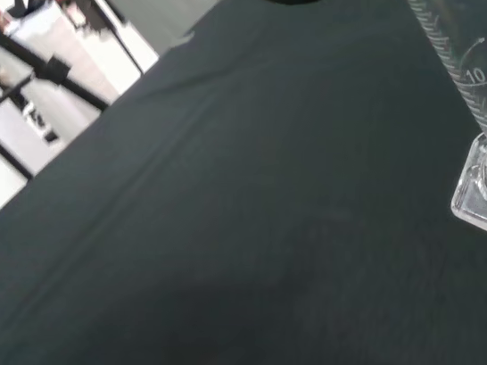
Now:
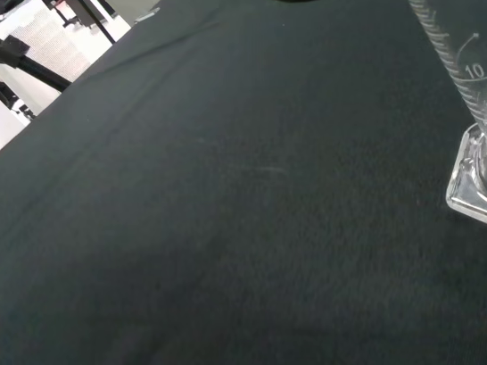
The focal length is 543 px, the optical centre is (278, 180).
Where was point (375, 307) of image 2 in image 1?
[448, 354]
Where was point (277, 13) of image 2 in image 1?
[320, 56]
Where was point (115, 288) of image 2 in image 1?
[189, 316]
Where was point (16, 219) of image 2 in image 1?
[72, 239]
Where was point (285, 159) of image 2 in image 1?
[346, 205]
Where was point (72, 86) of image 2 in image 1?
[110, 107]
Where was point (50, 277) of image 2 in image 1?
[120, 301]
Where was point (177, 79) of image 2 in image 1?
[224, 113]
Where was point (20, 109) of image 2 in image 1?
[30, 113]
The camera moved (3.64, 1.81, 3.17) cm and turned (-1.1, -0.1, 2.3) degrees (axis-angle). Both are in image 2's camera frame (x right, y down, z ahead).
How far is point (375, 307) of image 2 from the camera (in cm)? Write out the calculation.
In image 1: (448, 354)
Lens distortion: small
Without the rotation = (448, 354) rotated by (1.1, 0.1, -2.3) degrees = (455, 336)
Shift in x = 455 - 375 = 80 px
Pixels from centre = 455 - 278 = 177 px
Depth = (focal length × move right - pixels from centre × move ahead) / shift = (543 × 3.64 - 177 × 3.17) / 80 = (1976.52 - 561.09) / 80 = 1415.43 / 80 = 17.7 cm
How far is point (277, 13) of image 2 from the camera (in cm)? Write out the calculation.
In image 1: (320, 56)
Lens distortion: small
Without the rotation = (320, 56) rotated by (1.1, 0.1, -2.3) degrees = (316, 43)
Shift in x = 316 - 277 = 39 px
Pixels from centre = 316 - 278 = 38 px
Depth = (focal length × move right - pixels from centre × move ahead) / shift = (543 × 3.64 - 38 × 3.17) / 39 = (1976.52 - 120.46) / 39 = 1856.06 / 39 = 47.6 cm
